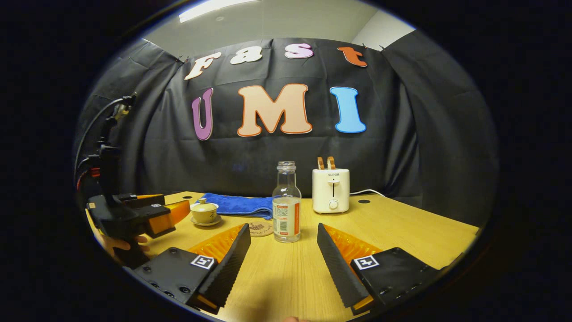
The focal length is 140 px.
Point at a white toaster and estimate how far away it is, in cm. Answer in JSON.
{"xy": [330, 180], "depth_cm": 44.7}
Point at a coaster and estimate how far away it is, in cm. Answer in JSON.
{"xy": [261, 228], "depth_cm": 35.6}
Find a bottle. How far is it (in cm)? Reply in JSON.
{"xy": [287, 196], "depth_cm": 28.2}
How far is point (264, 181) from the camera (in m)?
0.704
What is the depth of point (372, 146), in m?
0.636
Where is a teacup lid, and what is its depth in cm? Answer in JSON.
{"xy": [201, 207], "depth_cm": 33.2}
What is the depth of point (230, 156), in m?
0.706
